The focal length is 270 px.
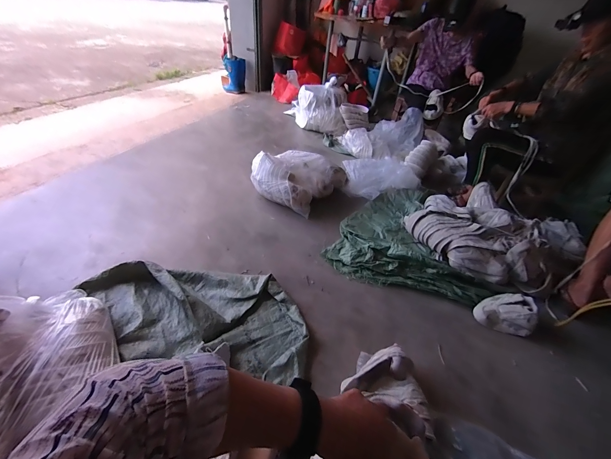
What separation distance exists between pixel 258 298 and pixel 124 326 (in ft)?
1.458

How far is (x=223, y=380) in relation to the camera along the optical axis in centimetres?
23.9

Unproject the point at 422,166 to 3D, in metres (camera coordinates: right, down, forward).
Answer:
(0.786, -0.424, 1.786)

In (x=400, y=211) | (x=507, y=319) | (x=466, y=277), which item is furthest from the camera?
(x=400, y=211)

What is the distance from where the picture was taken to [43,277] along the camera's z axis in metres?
1.028

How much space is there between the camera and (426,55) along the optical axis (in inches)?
83.51

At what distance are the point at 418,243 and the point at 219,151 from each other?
1452mm

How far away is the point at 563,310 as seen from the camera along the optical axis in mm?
1183

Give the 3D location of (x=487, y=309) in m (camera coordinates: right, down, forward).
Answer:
(0.747, 0.327, 1.089)

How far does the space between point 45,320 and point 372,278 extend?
1134 mm

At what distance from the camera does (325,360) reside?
0.866m

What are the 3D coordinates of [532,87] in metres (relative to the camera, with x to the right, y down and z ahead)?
(1.279, -0.802, 1.497)

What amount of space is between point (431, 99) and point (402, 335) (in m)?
1.871

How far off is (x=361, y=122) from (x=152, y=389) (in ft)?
8.061

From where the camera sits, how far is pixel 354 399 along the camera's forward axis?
32.8 centimetres

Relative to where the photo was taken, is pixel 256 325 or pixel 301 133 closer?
pixel 256 325

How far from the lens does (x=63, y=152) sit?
5.712 feet

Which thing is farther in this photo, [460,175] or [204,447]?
[460,175]

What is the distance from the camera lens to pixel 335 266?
120.2 centimetres

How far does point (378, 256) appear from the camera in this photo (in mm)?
1231

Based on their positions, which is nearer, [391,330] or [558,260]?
[391,330]

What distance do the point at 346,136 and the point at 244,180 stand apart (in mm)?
980

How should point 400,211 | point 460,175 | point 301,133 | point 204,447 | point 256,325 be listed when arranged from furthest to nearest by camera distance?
point 301,133 > point 460,175 > point 400,211 > point 256,325 > point 204,447
